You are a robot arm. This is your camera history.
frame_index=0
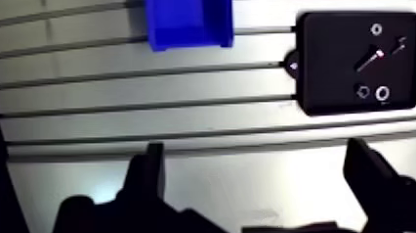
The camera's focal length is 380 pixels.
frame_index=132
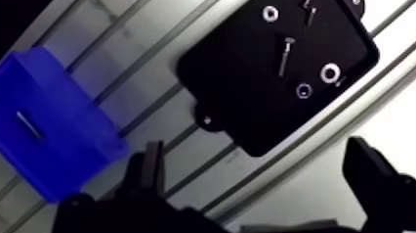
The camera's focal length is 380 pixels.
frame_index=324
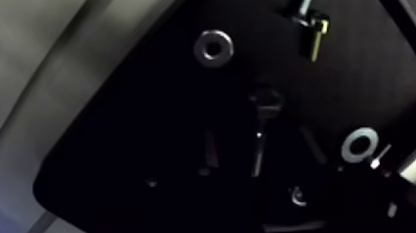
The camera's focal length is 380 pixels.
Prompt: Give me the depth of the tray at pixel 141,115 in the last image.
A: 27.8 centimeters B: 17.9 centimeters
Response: B: 17.9 centimeters

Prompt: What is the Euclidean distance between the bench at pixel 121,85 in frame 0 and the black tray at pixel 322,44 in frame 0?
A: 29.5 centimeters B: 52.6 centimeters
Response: A: 29.5 centimeters

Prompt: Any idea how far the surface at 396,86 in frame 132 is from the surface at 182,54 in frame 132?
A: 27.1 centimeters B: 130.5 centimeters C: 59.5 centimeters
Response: A: 27.1 centimeters

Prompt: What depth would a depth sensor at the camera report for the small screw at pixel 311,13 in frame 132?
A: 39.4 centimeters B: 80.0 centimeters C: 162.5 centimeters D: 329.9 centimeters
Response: A: 39.4 centimeters

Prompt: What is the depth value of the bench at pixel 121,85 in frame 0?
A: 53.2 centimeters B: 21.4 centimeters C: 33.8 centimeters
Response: A: 53.2 centimeters

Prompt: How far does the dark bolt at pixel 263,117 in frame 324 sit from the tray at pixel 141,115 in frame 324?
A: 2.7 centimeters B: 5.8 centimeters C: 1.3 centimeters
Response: B: 5.8 centimeters

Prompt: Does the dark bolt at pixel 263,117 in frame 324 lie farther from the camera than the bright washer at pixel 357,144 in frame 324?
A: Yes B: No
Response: B: No

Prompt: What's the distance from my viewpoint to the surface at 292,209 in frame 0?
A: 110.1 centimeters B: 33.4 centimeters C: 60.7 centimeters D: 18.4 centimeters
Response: C: 60.7 centimeters

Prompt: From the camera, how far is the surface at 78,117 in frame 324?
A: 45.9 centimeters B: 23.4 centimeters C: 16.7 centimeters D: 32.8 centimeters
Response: C: 16.7 centimeters

